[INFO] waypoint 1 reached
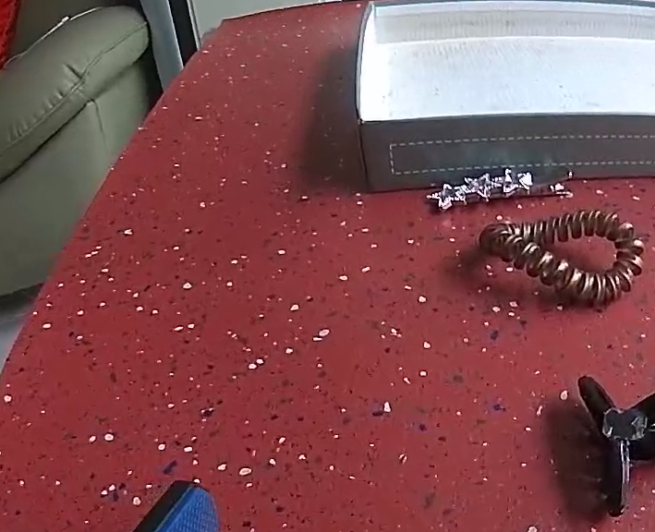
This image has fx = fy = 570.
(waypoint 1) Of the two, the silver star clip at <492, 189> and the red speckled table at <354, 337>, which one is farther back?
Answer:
The silver star clip.
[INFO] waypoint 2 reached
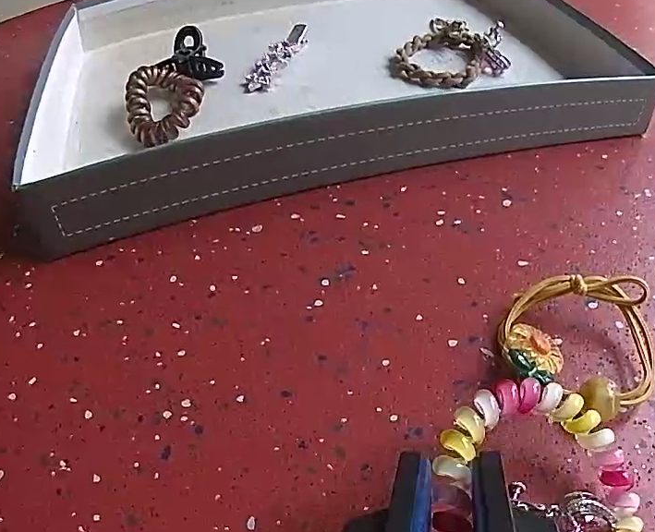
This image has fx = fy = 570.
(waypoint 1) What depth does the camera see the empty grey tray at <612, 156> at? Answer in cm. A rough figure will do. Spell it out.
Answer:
Twenty-four centimetres.
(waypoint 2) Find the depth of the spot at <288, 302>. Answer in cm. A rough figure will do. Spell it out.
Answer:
Nineteen centimetres.
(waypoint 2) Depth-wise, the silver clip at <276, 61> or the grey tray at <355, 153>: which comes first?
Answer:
The grey tray.
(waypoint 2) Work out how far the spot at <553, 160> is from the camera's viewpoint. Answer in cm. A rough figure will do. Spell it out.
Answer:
Twenty-four centimetres.
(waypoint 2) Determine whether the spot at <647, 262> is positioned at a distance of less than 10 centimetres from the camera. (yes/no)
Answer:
No.
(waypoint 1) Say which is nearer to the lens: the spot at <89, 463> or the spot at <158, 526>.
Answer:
The spot at <158, 526>.
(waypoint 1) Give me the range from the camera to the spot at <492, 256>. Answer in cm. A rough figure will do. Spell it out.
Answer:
Twenty-two centimetres.
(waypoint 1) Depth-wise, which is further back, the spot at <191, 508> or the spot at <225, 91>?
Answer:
The spot at <225, 91>.
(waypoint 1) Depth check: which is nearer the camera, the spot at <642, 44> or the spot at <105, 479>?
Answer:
The spot at <105, 479>.
